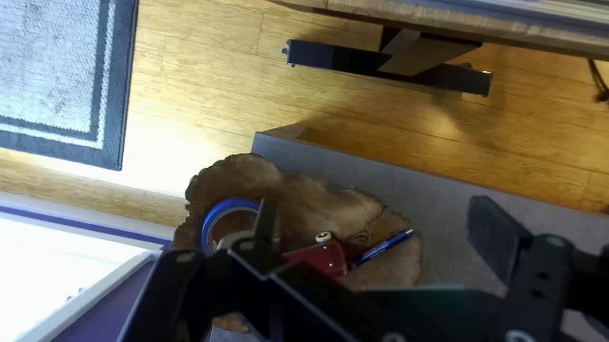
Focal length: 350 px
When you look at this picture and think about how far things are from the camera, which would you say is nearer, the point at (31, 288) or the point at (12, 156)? The point at (31, 288)
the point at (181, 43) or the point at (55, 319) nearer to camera The point at (55, 319)
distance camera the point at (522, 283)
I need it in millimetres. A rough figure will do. Approximately 90 mm
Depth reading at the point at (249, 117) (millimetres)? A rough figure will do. Approximately 1313 mm
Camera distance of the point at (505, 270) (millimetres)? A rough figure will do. Approximately 130 mm
